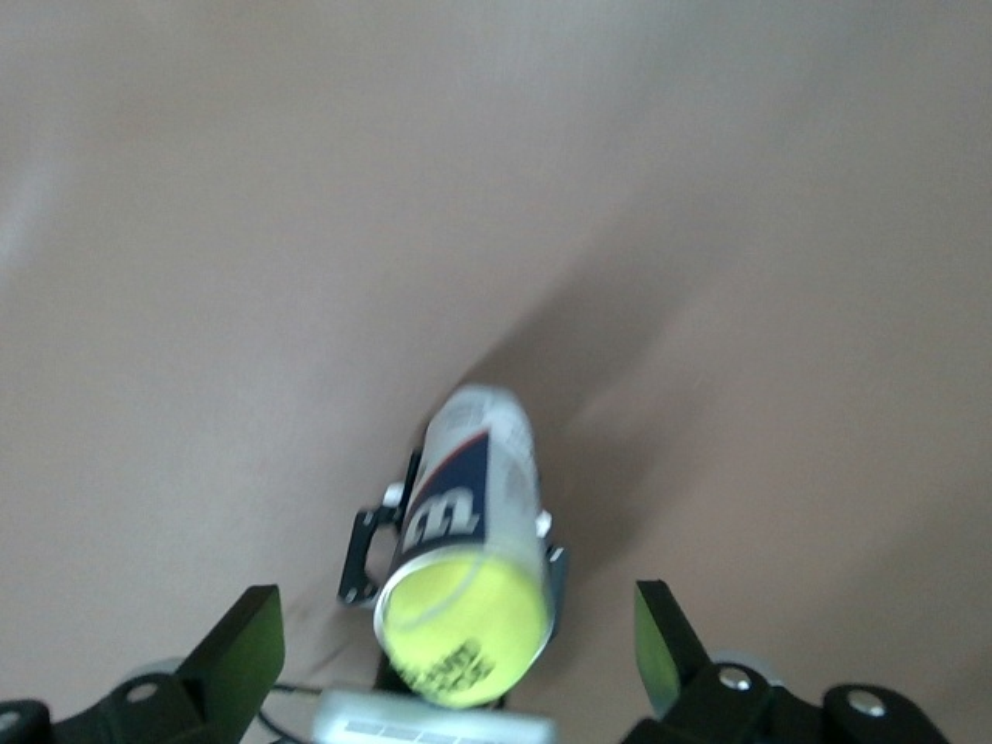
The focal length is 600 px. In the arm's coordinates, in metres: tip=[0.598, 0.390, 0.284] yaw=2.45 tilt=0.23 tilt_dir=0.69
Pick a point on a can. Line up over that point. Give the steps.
Can: pixel (462, 605)
Spot straight below the gripper: (497, 324)
Error right in the picture: about -0.008 m
Error up in the picture: about -0.065 m
Picture right, in the arm's axes = (cos(yaw), sin(yaw)) = (cos(2.45), sin(2.45)) = (-0.770, 0.638)
Picture up, in the arm's axes = (-sin(yaw), cos(yaw)) = (-0.638, -0.770)
Move = error right * picture right + error up * picture up = -0.008 * (-0.770, 0.638) + (-0.065) * (-0.638, -0.770) = (0.048, 0.045) m
Target = tip + move = (0.598, 0.390) + (0.048, 0.045) = (0.646, 0.435) m
Distance to move = sqrt(0.048^2 + 0.045^2) = 0.066 m
Lined up before moving (within 0.02 m)? 0.066 >= 0.02, so no
